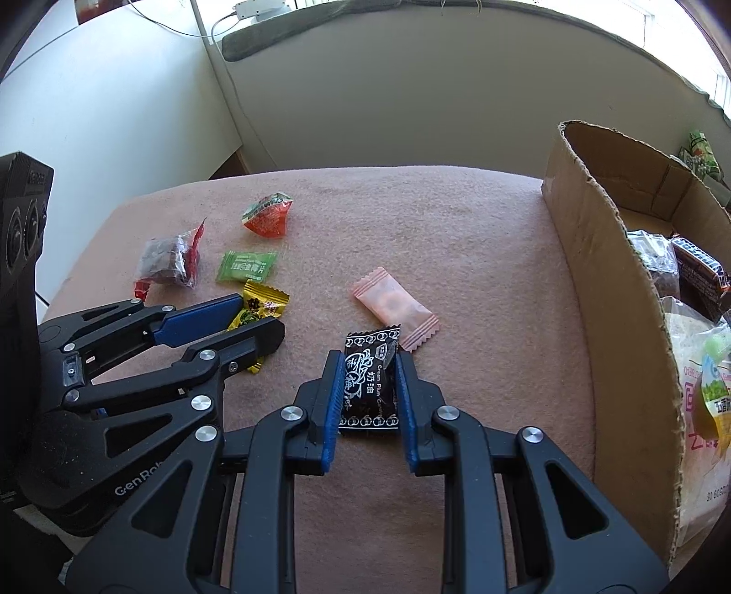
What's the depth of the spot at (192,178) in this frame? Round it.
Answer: Looks like 0.53 metres.
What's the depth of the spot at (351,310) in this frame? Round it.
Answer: Looks like 0.15 metres.
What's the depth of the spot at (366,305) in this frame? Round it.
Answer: Looks like 0.14 metres.
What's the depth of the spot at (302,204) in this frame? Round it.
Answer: Looks like 0.21 metres.
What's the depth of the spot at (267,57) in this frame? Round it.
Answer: Looks like 0.44 metres.
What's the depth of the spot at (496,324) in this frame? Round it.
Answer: Looks like 0.13 metres.
